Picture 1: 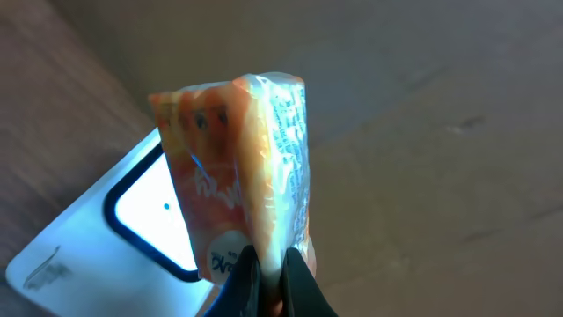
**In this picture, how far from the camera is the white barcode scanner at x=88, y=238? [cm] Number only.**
13.9

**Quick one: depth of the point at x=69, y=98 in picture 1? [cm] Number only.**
22.3

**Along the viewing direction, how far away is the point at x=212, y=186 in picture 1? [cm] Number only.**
9.5

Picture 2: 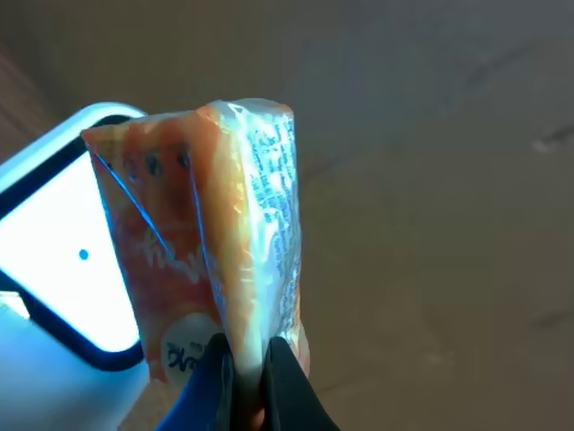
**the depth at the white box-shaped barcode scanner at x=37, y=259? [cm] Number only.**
11.8

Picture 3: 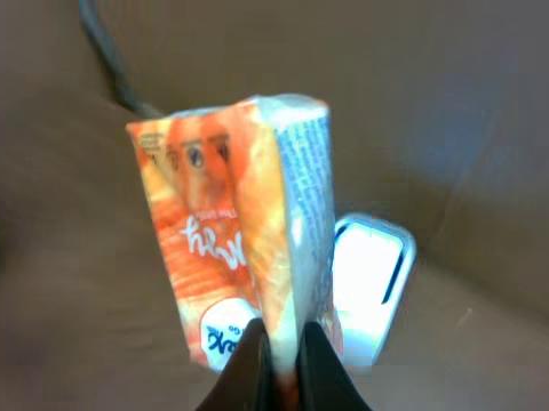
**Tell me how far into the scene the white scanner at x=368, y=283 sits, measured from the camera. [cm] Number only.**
35.7

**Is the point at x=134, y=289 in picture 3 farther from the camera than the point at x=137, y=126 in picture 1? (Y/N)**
Y.

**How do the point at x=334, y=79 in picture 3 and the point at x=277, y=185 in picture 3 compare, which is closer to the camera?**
point at x=277, y=185 in picture 3

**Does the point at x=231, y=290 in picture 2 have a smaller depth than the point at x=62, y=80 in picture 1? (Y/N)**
Y.

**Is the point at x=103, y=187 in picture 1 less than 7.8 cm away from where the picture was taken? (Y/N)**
N.

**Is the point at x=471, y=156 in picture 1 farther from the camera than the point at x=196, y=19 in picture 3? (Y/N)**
N.

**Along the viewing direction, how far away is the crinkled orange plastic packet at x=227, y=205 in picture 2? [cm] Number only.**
7.7

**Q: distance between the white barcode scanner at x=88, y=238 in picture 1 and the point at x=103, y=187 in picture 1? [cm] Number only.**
2.5

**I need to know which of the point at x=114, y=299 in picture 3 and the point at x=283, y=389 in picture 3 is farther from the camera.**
point at x=114, y=299 in picture 3

